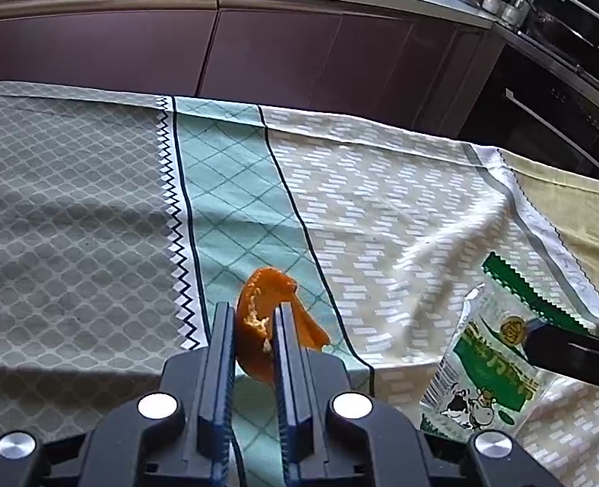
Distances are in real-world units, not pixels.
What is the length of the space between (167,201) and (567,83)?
1.721 meters

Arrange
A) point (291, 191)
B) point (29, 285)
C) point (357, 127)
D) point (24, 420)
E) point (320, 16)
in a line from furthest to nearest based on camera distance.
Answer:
point (320, 16) > point (357, 127) > point (291, 191) > point (29, 285) > point (24, 420)

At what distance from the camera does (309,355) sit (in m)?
0.100

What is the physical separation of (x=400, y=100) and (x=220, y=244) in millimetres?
1224

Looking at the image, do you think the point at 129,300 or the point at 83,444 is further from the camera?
the point at 129,300

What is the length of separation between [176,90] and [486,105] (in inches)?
56.13

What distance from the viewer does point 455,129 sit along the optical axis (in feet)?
5.926

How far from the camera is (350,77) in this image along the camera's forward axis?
3.457ft

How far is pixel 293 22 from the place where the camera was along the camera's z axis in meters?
0.775

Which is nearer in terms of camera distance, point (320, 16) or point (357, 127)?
point (357, 127)

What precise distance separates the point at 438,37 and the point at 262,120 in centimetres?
113.3

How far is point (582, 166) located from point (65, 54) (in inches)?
68.64

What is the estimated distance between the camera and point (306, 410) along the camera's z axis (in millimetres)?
81

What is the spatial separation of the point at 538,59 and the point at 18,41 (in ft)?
5.663

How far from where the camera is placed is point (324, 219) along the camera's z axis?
346mm

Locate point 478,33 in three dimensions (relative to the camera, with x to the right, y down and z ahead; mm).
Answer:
(704, -775, 1527)

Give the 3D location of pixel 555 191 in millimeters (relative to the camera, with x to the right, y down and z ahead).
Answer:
(372, -67, 590)

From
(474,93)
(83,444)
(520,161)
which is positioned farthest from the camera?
(474,93)

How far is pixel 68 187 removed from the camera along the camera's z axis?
0.882 feet

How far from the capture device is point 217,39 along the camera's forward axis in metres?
0.672

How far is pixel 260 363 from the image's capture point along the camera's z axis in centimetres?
12.1

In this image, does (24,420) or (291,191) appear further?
(291,191)

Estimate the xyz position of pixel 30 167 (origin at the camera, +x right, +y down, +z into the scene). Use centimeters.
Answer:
(-17.9, -4.8, 26.7)
